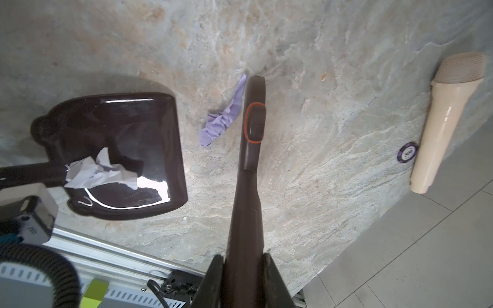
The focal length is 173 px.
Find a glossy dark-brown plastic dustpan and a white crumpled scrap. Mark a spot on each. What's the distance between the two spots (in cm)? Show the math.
Glossy dark-brown plastic dustpan: at (149, 127), depth ≈ 22.7 cm
White crumpled scrap: at (101, 173), depth ≈ 22.1 cm
Difference across the image ≈ 8.0 cm
Depth difference = 22.7 - 22.1 = 0.6 cm
Total distance = √(difference across the image² + depth difference²) = √(8.0² + 0.6²) = 8.0 cm
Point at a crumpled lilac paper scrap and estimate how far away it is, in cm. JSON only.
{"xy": [224, 120], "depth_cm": 24.8}
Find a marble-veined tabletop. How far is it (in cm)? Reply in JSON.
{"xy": [333, 120], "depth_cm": 27.8}
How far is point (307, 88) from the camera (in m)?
0.250
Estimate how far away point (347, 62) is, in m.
0.245
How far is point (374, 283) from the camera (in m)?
0.415
